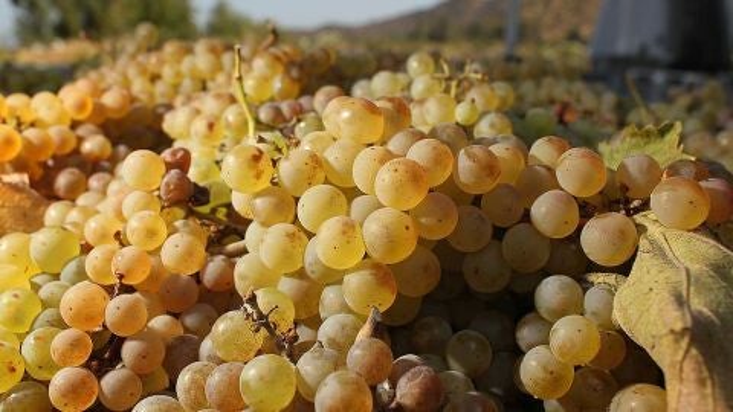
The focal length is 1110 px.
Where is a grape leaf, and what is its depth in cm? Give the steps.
Location: (645, 144)
Edge pixels: (599, 150), (678, 141)
Apparent size = √((678 − 599)² + (150 − 141)²) = 80 px
Real size ≈ 2.3 cm
Depth = focal length × real size ÷ apparent size = 1110 × 2.3 ÷ 80 = 31.9 cm
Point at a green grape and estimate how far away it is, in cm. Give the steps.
Location: (353, 119)
Edge pixels: (324, 110), (384, 127)
Apparent size = √((384 − 324)² + (127 − 110)²) = 62 px
Real size ≈ 1.6 cm
Depth = focal length × real size ÷ apparent size = 1110 × 1.6 ÷ 62 = 28.6 cm
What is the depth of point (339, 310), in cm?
27.4
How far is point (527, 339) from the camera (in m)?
0.270
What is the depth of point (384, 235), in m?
0.265
